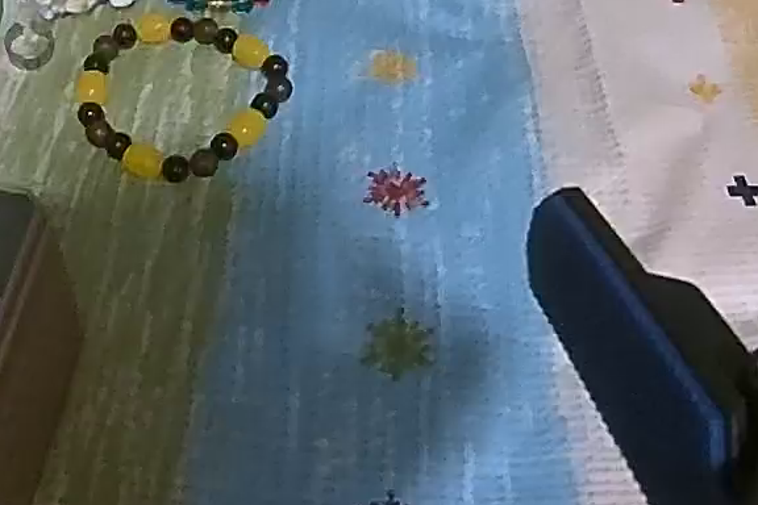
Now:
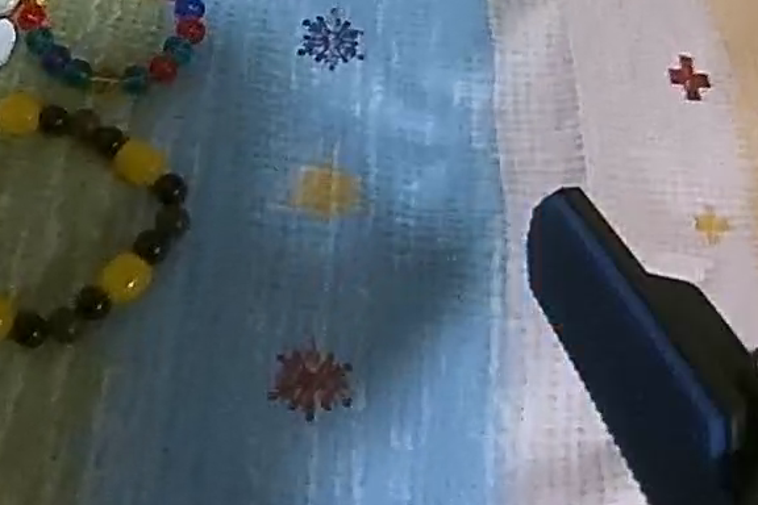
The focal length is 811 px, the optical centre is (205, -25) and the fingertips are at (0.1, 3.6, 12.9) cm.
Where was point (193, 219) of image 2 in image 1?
[294, 86]
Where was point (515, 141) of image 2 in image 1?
[535, 34]
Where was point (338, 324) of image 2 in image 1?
[412, 154]
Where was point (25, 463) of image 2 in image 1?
[176, 267]
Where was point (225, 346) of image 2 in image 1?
[327, 171]
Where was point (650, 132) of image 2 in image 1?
[644, 25]
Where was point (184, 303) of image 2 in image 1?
[293, 143]
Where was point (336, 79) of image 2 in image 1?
out of view
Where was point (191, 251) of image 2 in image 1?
[294, 108]
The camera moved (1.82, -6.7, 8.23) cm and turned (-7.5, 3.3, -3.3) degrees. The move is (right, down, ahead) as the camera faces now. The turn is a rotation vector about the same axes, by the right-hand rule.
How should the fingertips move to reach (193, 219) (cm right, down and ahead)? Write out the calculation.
Same point in image 1: (294, 86)
Lens distortion: small
Without the rotation = (294, 86) rotated by (7.5, -3.3, 3.3) degrees = (243, -18)
Shift in y = -18 − 219 = -237 px
Pixels from centre = -18 − (-25) = 7 px
Depth = (focal length × move down − pixels from centre × move ahead) ÷ shift = (811 × (-6.7) − 7 × 8.23) ÷ (-237) = (-5433.7 − 57.61) ÷ (-237) = -5491.31 ÷ (-237) = 23.2 cm
Right of the camera ≈ -0.4 cm
Down from the camera ≈ 7.2 cm
Offset = (right, down, depth) − fingertips = (-0.4, 7.2, 23.2) − (0.1, 3.6, 12.9) = (-0.5, 3.6, 10.3) cm
Between the fingers? no
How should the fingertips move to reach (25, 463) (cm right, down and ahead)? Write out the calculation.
Same point in image 1: (176, 267)
Lens distortion: too large to triangulate
Depth by eye ≈ 17.9 cm
Right of the camera ≈ -4.7 cm
Down from the camera ≈ 12.7 cm
Offset = (right, down, depth) − fingertips = (-4.7, 12.7, 17.9) − (0.1, 3.6, 12.9) = (-4.8, 9.1, 5.0) cm
Between the fingers? no
